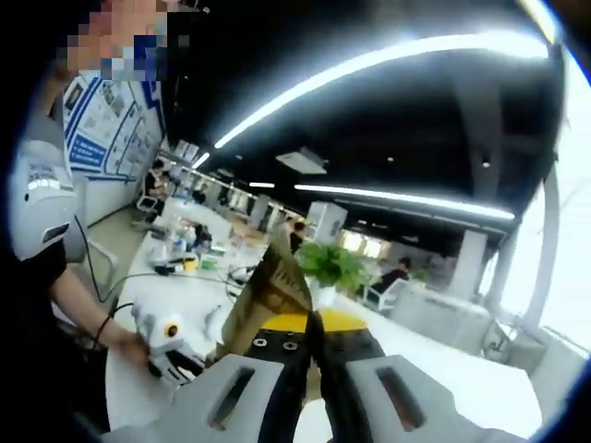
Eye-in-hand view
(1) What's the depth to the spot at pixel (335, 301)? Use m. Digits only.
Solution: 1.076
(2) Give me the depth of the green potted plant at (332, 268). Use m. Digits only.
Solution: 0.879
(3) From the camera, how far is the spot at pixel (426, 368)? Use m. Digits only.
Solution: 0.457
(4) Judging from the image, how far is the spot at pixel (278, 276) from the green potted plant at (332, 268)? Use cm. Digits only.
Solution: 79.0
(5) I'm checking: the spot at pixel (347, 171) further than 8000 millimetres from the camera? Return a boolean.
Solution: false
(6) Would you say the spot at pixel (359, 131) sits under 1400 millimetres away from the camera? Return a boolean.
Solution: false
